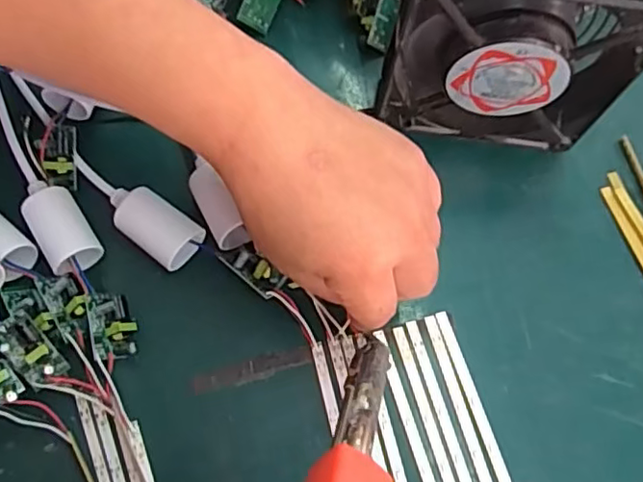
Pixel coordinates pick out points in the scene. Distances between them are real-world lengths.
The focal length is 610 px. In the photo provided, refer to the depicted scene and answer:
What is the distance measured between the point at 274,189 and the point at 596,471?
0.227 meters

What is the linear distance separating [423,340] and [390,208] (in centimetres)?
10.5

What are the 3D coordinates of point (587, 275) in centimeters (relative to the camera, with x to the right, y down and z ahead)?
(15.4, 2.1, 36.1)

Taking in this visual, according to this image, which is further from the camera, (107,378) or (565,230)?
(565,230)

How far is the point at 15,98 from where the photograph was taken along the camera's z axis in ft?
1.167

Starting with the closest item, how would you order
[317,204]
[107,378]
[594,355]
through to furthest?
[317,204], [107,378], [594,355]

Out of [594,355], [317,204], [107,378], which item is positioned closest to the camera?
[317,204]

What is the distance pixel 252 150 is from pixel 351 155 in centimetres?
4.3

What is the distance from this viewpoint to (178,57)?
0.250 meters

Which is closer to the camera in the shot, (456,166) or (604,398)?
(604,398)

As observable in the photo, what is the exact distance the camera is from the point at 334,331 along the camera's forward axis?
12.83 inches

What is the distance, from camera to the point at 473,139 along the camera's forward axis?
38.5 cm

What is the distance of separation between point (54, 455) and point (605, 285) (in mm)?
320

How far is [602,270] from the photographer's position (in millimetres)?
362

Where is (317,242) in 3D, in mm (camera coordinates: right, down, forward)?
(-2, 1, 256)

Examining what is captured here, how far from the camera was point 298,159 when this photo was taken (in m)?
0.255

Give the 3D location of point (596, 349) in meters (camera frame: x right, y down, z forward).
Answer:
(0.153, 0.061, 0.345)

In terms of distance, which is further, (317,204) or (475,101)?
(475,101)

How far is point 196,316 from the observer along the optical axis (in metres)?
0.332

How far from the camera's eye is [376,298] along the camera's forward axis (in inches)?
10.48

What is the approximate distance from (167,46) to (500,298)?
224 millimetres

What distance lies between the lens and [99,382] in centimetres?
30.6

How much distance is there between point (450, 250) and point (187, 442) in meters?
0.183
